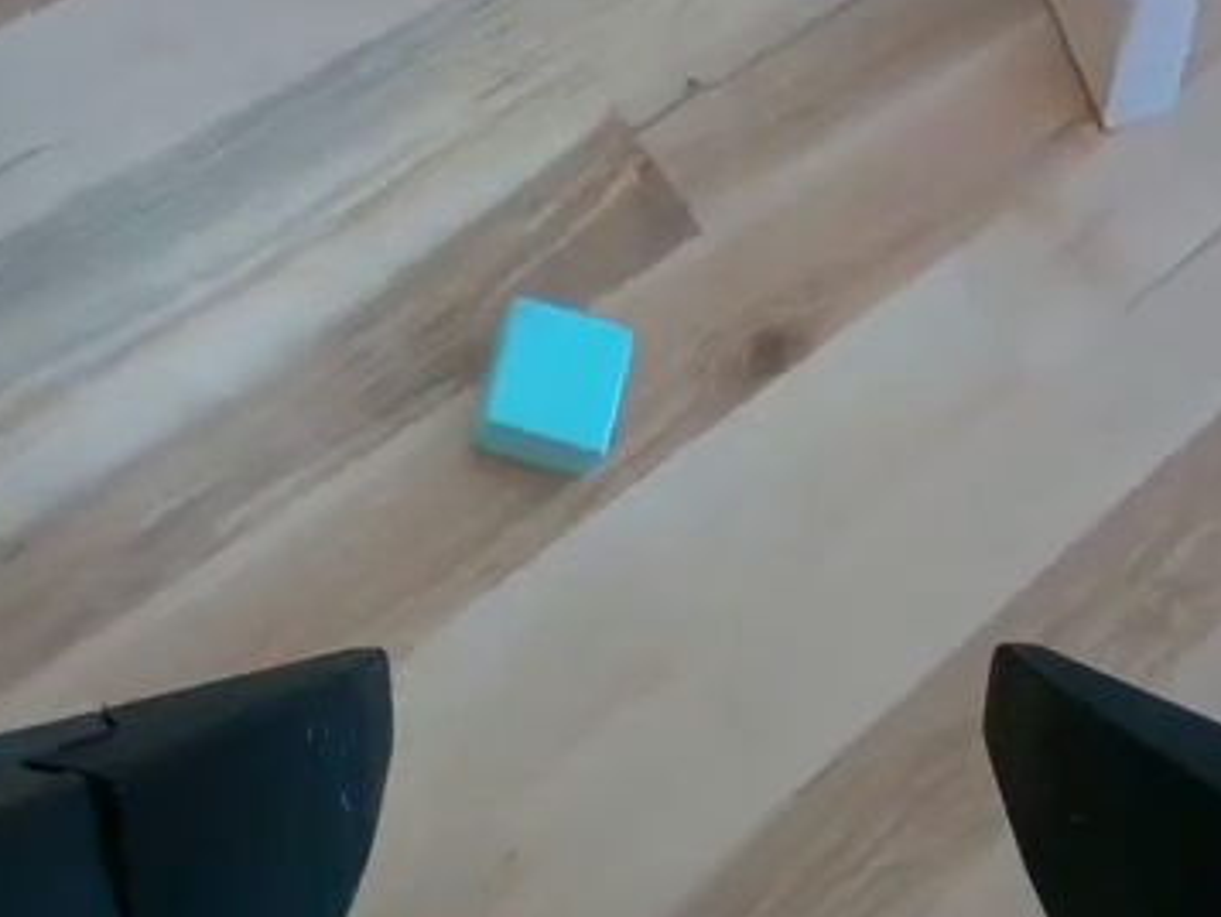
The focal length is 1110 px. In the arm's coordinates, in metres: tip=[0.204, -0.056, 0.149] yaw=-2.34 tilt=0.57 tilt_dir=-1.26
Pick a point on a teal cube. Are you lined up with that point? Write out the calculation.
Teal cube: at (555, 384)
Spot straight below the gripper: (436, 684)
Offset right in the picture ≈ 0.022 m
Offset up in the picture ≈ 0.067 m
Picture right, in the arm's axes = (cos(yaw), sin(yaw)) = (cos(-2.34), sin(-2.34)) = (-0.696, -0.718)
Picture up, in the arm's axes = (-sin(yaw), cos(yaw)) = (0.718, -0.696)
Move = offset right * picture right + offset up * picture up = 0.022 * (-0.696, -0.718) + 0.067 * (0.718, -0.696) = (0.033, -0.062) m
Goal = tip + move = (0.204, -0.056) + (0.033, -0.062) = (0.237, -0.118) m
Distance to move = sqrt(0.033^2 + (-0.062)^2) = 0.070 m
Lined up (within 0.02 m)? 0.070 >= 0.02, so no
